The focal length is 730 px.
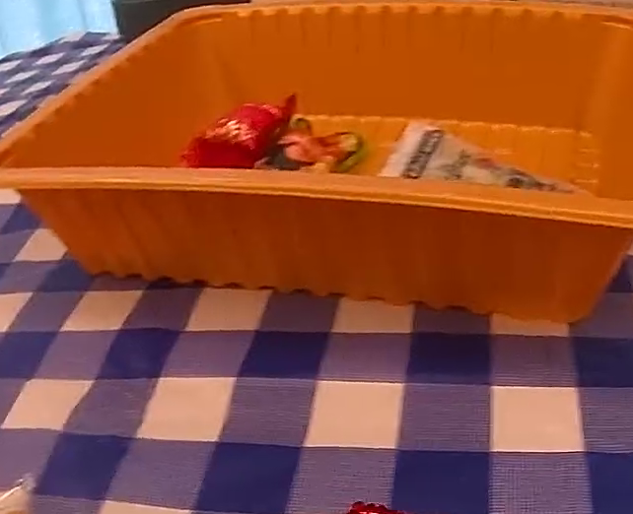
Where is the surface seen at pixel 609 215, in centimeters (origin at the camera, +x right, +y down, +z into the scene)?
(7.9, -1.3, 19.0)

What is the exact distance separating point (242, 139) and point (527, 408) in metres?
0.178

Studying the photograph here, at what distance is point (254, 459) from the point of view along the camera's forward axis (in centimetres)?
21.2

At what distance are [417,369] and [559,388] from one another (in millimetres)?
46

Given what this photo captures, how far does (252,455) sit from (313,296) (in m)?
0.080

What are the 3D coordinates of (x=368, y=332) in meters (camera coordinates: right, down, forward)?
(0.018, 0.026, 0.256)

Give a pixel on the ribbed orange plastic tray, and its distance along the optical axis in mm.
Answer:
[336,251], 253 mm

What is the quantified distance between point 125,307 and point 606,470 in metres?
0.192

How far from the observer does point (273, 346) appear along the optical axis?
10.06 inches

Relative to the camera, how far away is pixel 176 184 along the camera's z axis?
9.21 inches

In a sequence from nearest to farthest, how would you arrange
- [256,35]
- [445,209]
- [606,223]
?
1. [606,223]
2. [445,209]
3. [256,35]

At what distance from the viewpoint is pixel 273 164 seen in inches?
12.67

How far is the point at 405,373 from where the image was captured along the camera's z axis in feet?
0.770

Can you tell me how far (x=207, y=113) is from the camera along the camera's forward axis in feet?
1.379

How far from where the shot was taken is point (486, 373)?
23.0 centimetres

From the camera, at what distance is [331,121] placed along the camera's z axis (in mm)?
413

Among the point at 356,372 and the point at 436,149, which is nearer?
the point at 356,372
